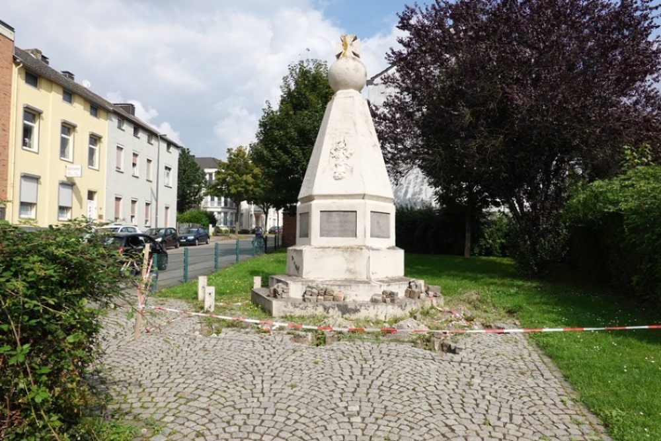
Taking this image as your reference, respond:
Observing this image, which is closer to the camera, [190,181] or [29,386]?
[29,386]

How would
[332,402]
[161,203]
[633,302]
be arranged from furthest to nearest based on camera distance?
1. [161,203]
2. [633,302]
3. [332,402]

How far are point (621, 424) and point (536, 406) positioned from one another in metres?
0.69

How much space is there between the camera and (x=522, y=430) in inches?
148

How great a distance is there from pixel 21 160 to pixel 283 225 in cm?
1422

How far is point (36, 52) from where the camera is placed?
27000mm

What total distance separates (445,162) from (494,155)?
5.26 ft

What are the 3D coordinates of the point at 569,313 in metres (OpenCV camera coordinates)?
(4.73, 1.84, 8.88)

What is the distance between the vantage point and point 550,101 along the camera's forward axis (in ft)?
38.4

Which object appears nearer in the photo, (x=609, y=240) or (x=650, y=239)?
(x=650, y=239)

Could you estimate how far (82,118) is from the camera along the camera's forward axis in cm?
2641

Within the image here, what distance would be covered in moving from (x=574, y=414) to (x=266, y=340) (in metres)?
3.91

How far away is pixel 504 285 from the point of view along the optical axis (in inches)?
493

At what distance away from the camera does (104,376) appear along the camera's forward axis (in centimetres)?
473

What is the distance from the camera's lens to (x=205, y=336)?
6.68 metres

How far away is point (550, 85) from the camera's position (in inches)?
463

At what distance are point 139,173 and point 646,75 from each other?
101ft

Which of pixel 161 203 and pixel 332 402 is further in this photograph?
pixel 161 203

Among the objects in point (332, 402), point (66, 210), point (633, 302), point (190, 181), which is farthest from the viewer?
point (190, 181)

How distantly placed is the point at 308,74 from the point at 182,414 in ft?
73.0

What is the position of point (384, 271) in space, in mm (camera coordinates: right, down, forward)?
(1118, 1056, 9305)

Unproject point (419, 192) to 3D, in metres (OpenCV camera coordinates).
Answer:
(5.62, -1.80, 28.33)

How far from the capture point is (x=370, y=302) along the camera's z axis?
817 cm
